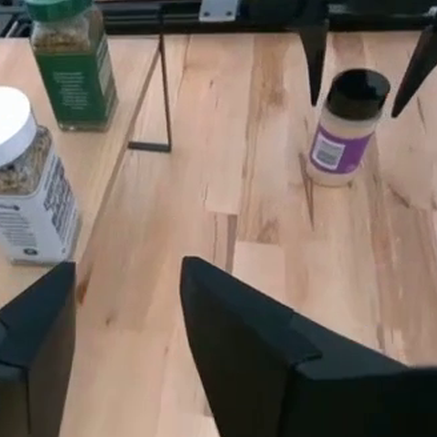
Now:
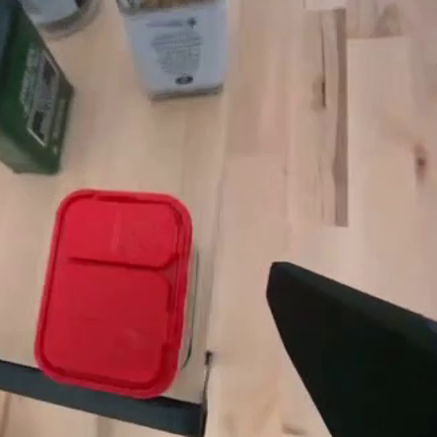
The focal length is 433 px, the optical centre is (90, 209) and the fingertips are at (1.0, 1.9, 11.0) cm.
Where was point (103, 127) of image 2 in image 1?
out of view
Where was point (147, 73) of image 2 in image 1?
[0, 242]
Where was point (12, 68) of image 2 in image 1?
out of view
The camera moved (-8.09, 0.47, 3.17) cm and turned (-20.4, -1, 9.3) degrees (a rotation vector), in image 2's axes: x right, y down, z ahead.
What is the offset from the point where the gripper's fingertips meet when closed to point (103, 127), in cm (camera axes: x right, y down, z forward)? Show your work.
In image 1: out of view, so can't triangulate
Depth ≈ 24.6 cm
Right of the camera = (x - centre x) × depth / focal length = (103 - 90) × 24.6 / 433 = 0.7 cm
Down from the camera = (y - centre y) × depth / focal length = (127 - 209) × 24.6 / 433 = -4.7 cm
Offset = (right, down, depth) - fingertips = (0.7, -4.7, 24.6) - (1.0, 1.9, 11.0) = (-0.3, -6.6, 13.6) cm
Would closing now pinch that exact spot? no
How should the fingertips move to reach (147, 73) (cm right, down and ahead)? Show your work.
In image 1: (0, 242)
Lens distortion: small
Without the rotation = (0, 242) rotated by (20.4, 1, -9.3) degrees = (-1, 100)
Shift in x = -1 - 147 = -148 px
Pixels from centre = -1 - 90 = -91 px
Depth = (focal length × move right - pixels from centre × move ahead) / shift = (433 × (-8.09) - (-91) × 3.17) / (-148) = (-3502.97 - (-288.47)) / (-148) = -3214.5 / (-148) = 21.7 cm
Right of the camera = (x - centre x) × depth / focal length = (147 - 90) × 21.7 / 433 = 2.9 cm
Down from the camera = (y - centre y) × depth / focal length = (73 - 209) × 21.7 / 433 = -6.8 cm
Offset = (right, down, depth) - fingertips = (2.9, -6.8, 21.7) - (1.0, 1.9, 11.0) = (1.9, -8.7, 10.7) cm
Would closing now pinch that exact spot? no
